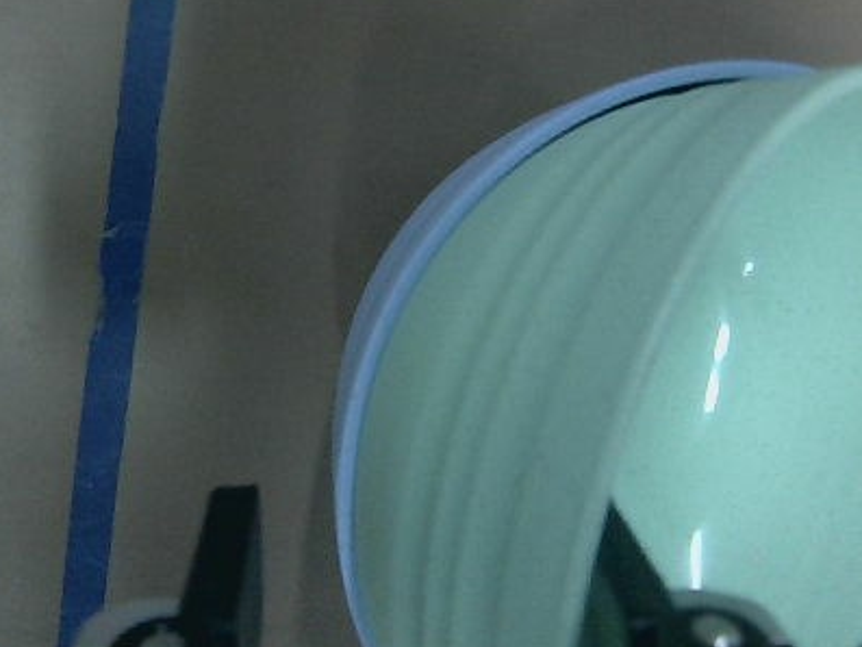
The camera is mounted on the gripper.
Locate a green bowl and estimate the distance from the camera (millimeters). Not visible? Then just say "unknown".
(758,372), 246 mm

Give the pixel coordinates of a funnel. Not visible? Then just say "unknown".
unknown

